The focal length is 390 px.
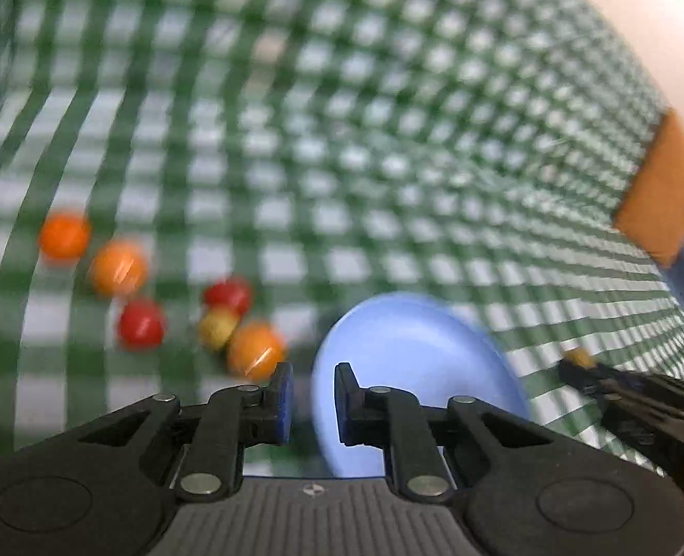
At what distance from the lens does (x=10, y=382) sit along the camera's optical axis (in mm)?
162

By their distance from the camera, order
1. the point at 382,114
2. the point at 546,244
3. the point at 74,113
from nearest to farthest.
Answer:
the point at 74,113 < the point at 382,114 < the point at 546,244

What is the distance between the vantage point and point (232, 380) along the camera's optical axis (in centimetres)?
24.4

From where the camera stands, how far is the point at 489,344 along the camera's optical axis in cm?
33.0

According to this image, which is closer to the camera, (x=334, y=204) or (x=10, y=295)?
(x=10, y=295)

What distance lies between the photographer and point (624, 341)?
54.4 centimetres

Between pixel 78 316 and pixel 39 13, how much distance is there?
0.362 m

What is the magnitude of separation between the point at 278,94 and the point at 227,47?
9.6 cm

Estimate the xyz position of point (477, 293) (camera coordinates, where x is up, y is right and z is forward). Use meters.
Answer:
(-0.017, 0.153, 0.418)

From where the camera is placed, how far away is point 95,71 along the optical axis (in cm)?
33.7

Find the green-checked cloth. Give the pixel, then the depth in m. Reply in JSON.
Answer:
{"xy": [327, 139], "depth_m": 0.471}

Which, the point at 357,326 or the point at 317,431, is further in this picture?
the point at 357,326

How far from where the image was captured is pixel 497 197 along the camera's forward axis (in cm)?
58.8

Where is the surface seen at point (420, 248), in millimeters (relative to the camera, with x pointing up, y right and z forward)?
(32, 86, 416)

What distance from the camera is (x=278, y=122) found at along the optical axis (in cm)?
45.3

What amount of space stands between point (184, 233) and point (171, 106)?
207 mm

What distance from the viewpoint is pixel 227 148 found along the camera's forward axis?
0.385m

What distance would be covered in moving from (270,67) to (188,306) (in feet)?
1.094
